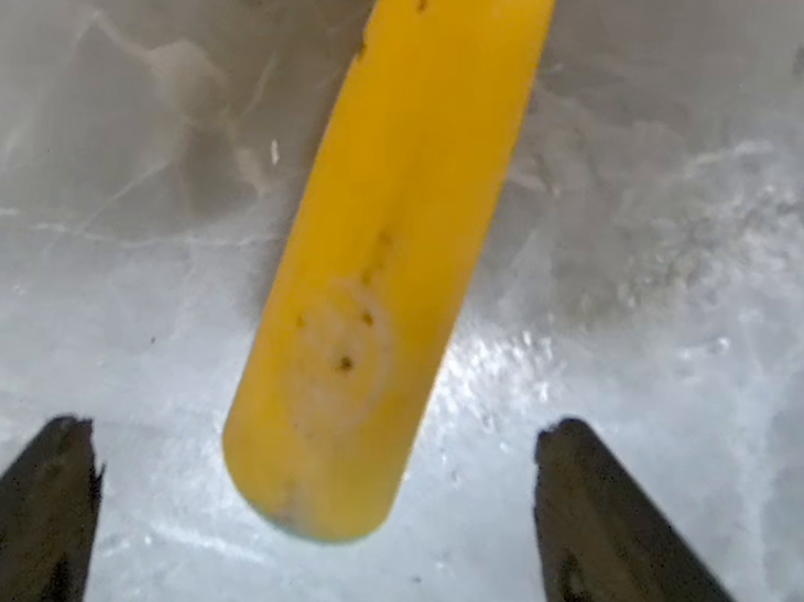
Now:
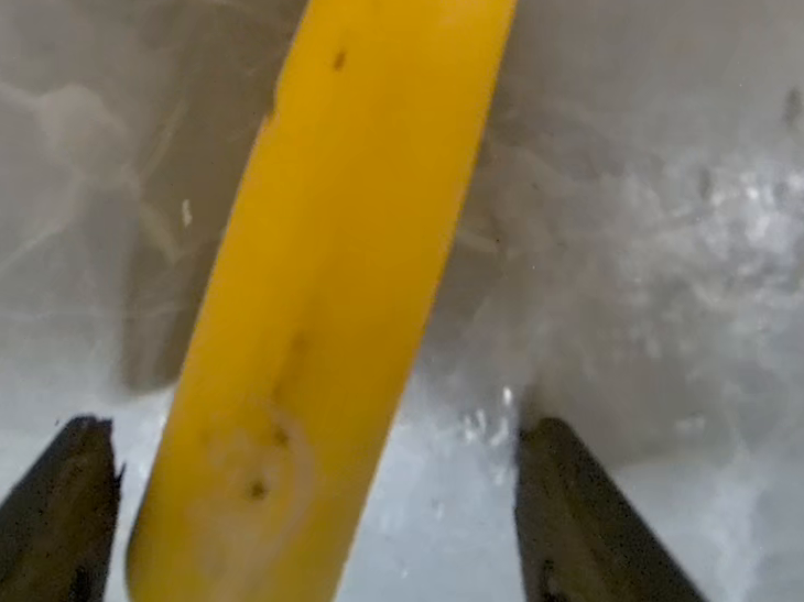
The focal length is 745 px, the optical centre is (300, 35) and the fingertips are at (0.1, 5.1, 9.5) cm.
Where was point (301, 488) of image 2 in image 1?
[382, 364]
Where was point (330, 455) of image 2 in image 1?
[406, 338]
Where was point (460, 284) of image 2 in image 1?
[511, 219]
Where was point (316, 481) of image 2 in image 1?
[394, 359]
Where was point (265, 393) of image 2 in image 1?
[355, 278]
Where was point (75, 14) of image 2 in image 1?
out of view
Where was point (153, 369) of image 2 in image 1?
[240, 291]
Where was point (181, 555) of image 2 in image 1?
[277, 424]
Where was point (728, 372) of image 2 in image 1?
[746, 298]
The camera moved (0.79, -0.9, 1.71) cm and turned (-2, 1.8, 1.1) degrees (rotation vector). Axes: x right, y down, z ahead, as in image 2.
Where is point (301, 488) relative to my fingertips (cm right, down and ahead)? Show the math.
Match in image 1: (382, 364)
Lens distortion: small
Without the rotation = (382, 364) rotated by (2, -1.8, -1.1) degrees = (363, 331)
Disparity in y = 331 - 488 = -157 px
Pixels from centre = 331 - 35 = 296 px
Depth = (focal length * move down - pixels from centre * move ahead) / disparity = (745 * (-0.9) - 296 * 1.71) / (-157) = (-670.5 - 506.16) / (-157) = -1176.66 / (-157) = 7.5 cm
Right of the camera: about 0.0 cm
Down from the camera: about 4.3 cm
Offset = (right, down, depth) - fingertips = (0.0, 4.3, 7.5) - (0.1, 5.1, 9.5) = (-0.1, -0.8, -2.0) cm
If I closed now, would that point be between the fingertips? maybe
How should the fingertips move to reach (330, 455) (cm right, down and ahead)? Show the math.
Match in image 1: (406, 338)
Lens distortion: small
Without the rotation = (406, 338) rotated by (2, -1.8, -1.1) degrees = (386, 305)
Disparity in y = 305 - 455 = -150 px
Pixels from centre = 305 - 35 = 270 px
Depth = (focal length * move down - pixels from centre * move ahead) / disparity = (745 * (-0.9) - 270 * 1.71) / (-150) = (-670.5 - 461.7) / (-150) = -1132.2 / (-150) = 7.5 cm
Right of the camera: about 0.3 cm
Down from the camera: about 4.0 cm
Offset = (right, down, depth) - fingertips = (0.3, 4.0, 7.5) - (0.1, 5.1, 9.5) = (0.2, -1.1, -2.0) cm
If I closed now, would that point be between the fingertips? no
